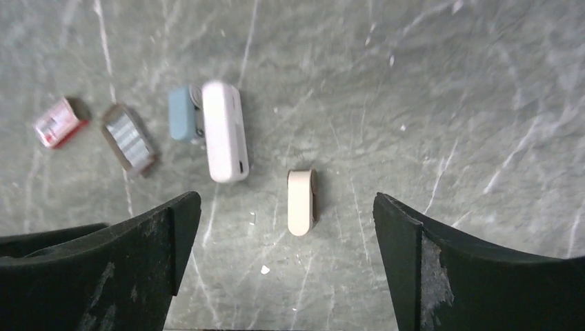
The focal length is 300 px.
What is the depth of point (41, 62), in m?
0.40
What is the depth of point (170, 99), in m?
0.32
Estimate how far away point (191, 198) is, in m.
0.14
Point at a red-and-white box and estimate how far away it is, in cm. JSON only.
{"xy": [59, 123], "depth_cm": 38.1}
